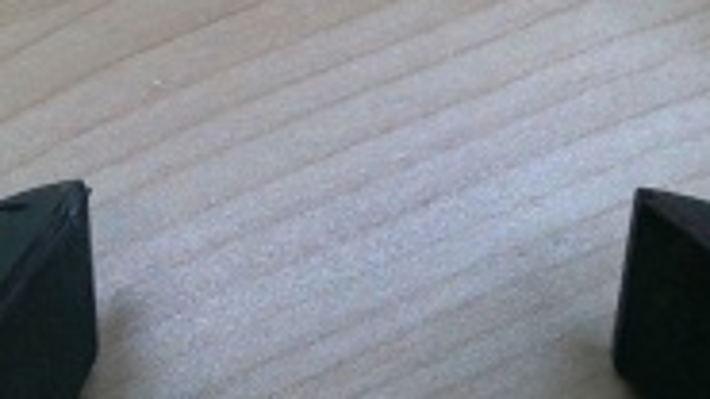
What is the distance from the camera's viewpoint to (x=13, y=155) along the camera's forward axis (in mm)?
118

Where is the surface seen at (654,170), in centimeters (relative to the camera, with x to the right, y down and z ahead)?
(4.3, -0.4, 12.6)

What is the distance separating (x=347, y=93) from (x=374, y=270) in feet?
0.096

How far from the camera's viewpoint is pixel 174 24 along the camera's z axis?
132 mm

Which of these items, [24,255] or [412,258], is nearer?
[24,255]

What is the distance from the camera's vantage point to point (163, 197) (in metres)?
0.117

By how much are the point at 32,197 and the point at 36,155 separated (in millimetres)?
35

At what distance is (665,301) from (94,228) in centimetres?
7.3

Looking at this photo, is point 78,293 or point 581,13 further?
point 581,13

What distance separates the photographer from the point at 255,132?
0.123m

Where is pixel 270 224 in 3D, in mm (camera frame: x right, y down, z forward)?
(-12, 3, 117)

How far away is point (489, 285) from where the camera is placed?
11.5 cm

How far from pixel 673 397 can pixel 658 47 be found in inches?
2.71

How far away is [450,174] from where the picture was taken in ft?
0.403

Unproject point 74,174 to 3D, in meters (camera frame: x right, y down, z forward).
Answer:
(-0.041, -0.004, 0.117)

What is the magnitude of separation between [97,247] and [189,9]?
44mm

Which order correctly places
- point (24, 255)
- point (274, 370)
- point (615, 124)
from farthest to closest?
1. point (615, 124)
2. point (274, 370)
3. point (24, 255)

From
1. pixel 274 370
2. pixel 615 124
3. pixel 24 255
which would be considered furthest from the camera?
pixel 615 124

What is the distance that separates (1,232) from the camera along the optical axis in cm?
7.8

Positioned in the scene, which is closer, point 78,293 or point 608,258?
point 78,293

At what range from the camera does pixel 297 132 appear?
0.407 feet

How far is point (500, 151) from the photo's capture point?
0.126 metres
